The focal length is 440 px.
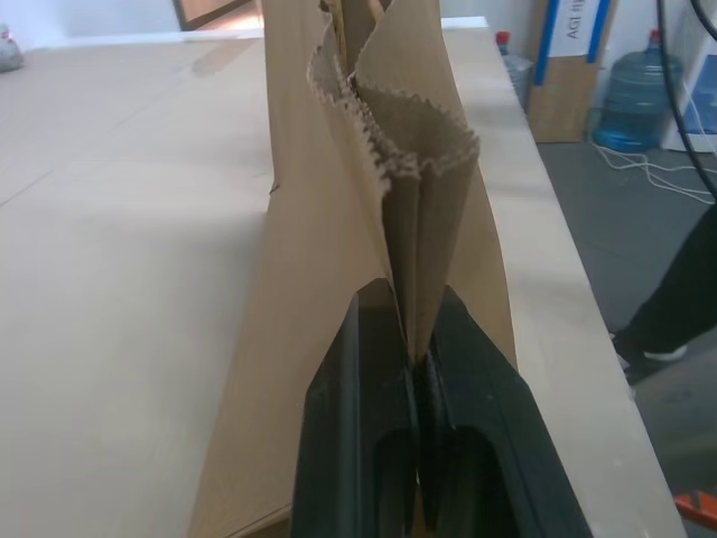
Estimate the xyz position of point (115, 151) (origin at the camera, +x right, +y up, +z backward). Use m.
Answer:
(-0.213, 0.103, -0.382)

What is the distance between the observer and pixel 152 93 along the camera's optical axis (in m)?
0.510

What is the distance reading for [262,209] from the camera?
28.4cm

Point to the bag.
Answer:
(392, 168)

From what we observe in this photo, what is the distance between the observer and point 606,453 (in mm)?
149

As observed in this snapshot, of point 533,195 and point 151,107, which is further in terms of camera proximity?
point 151,107

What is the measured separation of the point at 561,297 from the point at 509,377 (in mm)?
161

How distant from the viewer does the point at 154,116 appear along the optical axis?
44.9 centimetres

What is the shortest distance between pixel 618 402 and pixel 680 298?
0.849 metres

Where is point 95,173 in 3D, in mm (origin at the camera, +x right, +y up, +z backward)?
(-211, 77, -349)

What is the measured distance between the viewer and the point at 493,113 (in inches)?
15.57

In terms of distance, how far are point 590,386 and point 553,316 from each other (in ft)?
0.123

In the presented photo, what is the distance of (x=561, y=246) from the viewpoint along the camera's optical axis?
0.239m

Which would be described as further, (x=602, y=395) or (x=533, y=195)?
(x=533, y=195)

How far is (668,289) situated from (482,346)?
3.214ft

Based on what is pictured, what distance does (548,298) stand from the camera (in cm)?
20.8

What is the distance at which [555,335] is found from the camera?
190 millimetres
